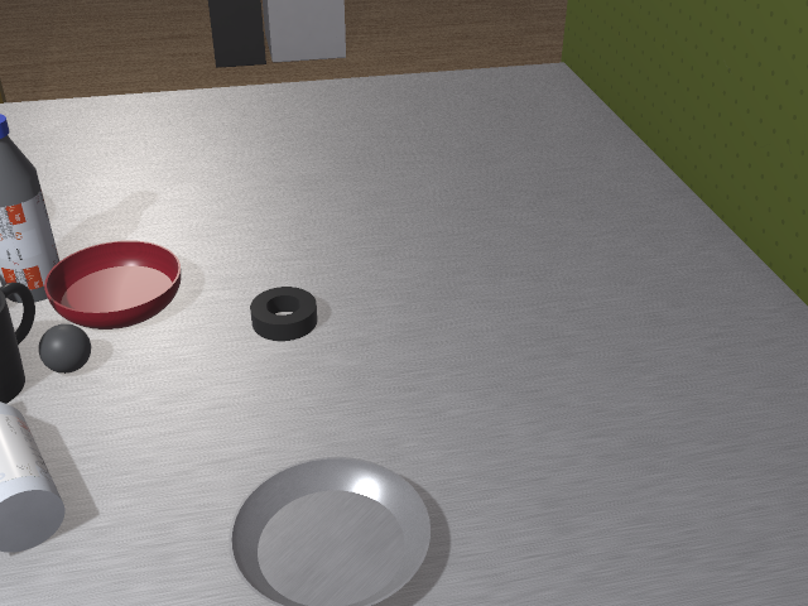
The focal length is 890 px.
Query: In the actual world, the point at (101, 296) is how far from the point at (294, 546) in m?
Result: 0.37
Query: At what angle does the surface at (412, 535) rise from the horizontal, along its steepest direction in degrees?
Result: 44
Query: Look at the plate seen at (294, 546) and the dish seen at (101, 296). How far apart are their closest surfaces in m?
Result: 0.24
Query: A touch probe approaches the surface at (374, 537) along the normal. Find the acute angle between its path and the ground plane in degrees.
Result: 90
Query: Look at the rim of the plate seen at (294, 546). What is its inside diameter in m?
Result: 0.13
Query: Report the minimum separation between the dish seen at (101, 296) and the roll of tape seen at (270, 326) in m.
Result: 0.07
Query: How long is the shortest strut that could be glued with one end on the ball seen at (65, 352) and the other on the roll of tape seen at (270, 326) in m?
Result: 0.14
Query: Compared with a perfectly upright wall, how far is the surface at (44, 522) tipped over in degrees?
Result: 0
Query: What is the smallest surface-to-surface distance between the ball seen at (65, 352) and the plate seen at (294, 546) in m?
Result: 0.22
